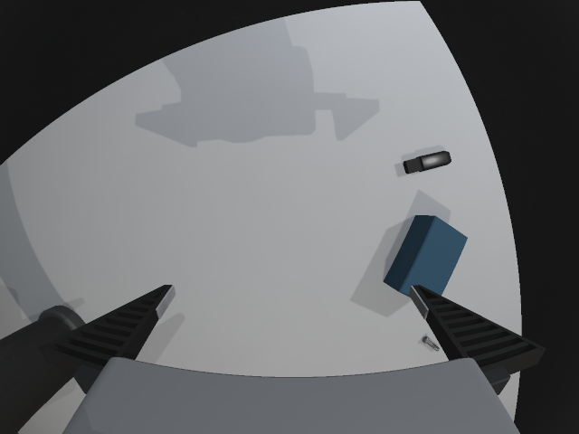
Identify whether the end effector should move up or down in the wrist image to point at the plug.
Answer: Up
does the tool need to go right to center on the bolt
True or false?
Answer: True
How far does the arm still need to advance before the fingertips are even with the plug?
Answer: 150mm
